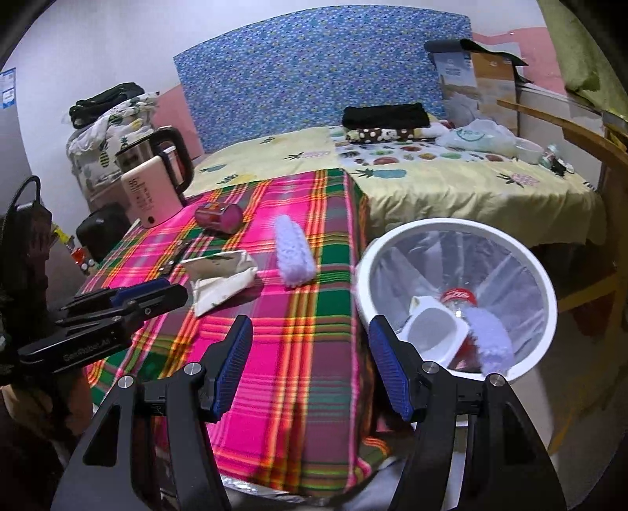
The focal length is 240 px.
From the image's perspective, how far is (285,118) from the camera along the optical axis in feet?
4.274

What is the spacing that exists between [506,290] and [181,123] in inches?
71.65

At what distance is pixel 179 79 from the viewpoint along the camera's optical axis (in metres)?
1.116

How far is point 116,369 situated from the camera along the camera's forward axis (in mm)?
203

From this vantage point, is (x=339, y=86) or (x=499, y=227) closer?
(x=499, y=227)

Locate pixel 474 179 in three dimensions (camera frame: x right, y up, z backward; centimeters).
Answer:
(49.2, 23.8, -55.9)

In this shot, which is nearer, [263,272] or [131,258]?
[263,272]

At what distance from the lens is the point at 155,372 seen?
0.201 metres

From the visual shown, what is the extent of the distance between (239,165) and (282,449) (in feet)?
3.717

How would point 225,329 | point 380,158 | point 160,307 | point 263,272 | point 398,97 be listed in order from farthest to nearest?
point 398,97 → point 380,158 → point 263,272 → point 225,329 → point 160,307

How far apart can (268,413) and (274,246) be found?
0.226 metres

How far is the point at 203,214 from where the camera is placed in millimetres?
381

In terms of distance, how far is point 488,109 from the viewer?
2.404 ft

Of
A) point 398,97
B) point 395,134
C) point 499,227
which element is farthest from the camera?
point 398,97

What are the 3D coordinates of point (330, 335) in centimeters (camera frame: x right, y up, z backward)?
(2.1, -6.7, -21.1)

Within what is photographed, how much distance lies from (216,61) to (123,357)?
1.637 m

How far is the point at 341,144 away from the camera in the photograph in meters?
1.043

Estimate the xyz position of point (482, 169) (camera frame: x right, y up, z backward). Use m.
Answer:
(0.586, 0.306, -0.611)

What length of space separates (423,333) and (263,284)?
182mm

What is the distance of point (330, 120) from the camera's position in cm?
128.6

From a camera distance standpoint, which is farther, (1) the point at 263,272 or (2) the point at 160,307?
(1) the point at 263,272

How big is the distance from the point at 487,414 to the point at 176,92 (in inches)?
73.62

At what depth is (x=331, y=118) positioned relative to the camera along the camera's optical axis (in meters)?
1.277
